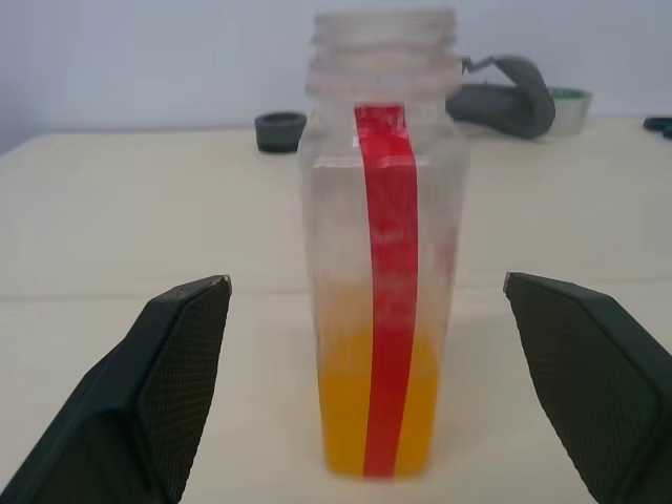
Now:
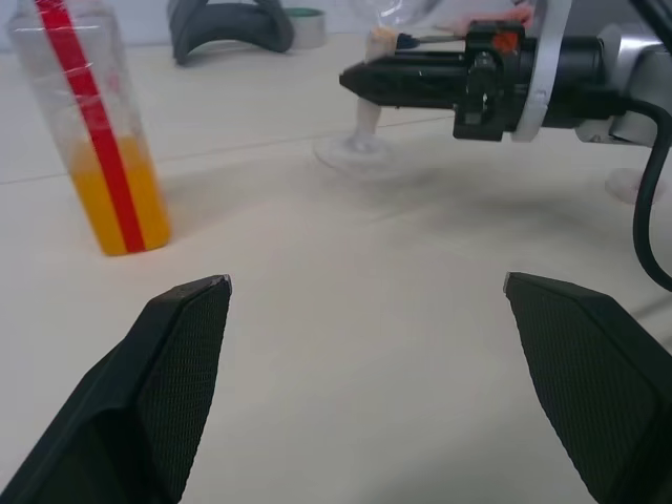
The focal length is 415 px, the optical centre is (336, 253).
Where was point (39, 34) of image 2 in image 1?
[351, 172]
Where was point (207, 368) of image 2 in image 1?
on the gripper
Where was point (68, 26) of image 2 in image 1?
[405, 161]
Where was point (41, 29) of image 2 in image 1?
[356, 166]
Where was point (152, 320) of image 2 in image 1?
on the gripper
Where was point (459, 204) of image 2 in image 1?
out of view
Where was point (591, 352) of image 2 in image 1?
on the gripper
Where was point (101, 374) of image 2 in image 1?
on the gripper
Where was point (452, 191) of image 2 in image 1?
out of view
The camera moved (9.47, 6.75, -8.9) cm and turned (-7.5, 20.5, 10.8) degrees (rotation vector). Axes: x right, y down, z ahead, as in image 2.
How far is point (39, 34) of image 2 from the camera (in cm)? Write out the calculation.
Same point in image 1: (351, 172)
Lens distortion: small
Without the rotation = (351, 172) rotated by (7.5, -20.5, -10.8) degrees = (173, 120)
Parallax in x = 173 - 39 = 134 px
Pixels from centre = 173 - 336 = -163 px
Depth = (focal length * move right - pixels from centre * move ahead) / parallax = (415 * 9.47 - (-163) * (-8.9)) / 134 = (3930.05 - 1450.7) / 134 = 2479.35 / 134 = 18.5 cm
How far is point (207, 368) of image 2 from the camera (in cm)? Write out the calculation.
Same point in image 1: it moves with the camera, so can't triangulate
Estimated depth: about 8.4 cm
